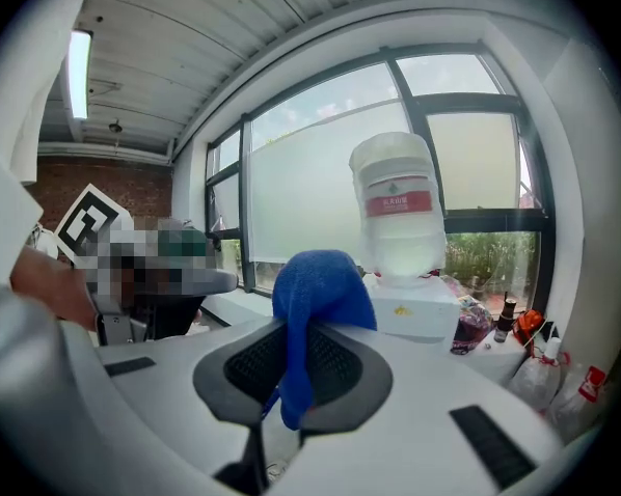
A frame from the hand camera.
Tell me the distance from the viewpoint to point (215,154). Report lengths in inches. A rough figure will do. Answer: Around 78 in.
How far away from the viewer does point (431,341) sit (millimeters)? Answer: Around 338 mm.
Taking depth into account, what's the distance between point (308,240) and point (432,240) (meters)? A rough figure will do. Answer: Around 1.02 m.
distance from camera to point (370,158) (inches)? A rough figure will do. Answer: Around 16 in.
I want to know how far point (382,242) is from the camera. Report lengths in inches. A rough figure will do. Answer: Around 17 in.
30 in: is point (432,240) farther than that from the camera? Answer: No.
